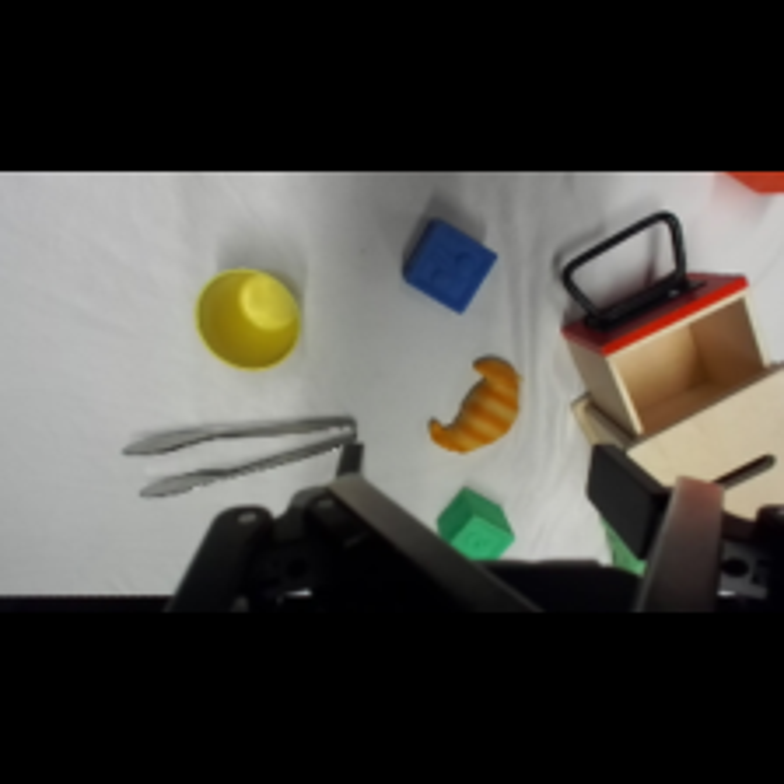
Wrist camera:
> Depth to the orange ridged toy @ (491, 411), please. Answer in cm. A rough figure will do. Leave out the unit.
43
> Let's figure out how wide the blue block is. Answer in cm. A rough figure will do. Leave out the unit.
6
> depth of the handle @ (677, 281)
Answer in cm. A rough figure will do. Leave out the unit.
37
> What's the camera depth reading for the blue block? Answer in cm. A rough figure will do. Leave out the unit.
35
